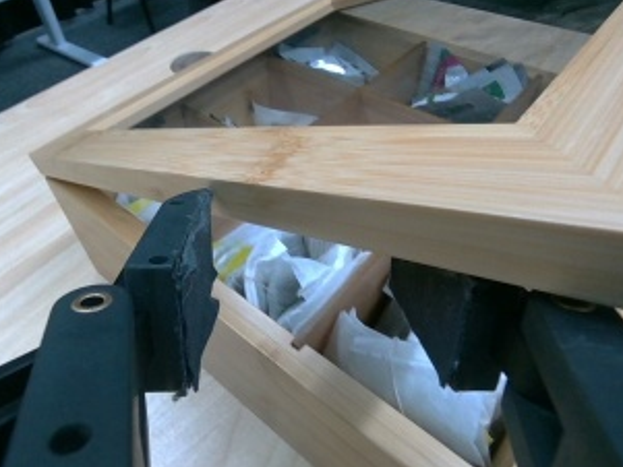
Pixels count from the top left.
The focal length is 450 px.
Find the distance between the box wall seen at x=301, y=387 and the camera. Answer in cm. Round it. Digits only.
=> 14
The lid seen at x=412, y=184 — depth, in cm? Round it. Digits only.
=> 9
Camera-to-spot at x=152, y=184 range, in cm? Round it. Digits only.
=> 15
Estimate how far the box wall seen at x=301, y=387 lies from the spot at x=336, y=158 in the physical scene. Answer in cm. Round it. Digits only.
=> 8
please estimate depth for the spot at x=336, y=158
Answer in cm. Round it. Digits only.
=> 10
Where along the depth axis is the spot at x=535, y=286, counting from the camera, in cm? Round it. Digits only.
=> 8
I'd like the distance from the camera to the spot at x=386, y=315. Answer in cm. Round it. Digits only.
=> 20
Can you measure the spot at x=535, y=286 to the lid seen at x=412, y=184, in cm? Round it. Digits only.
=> 3
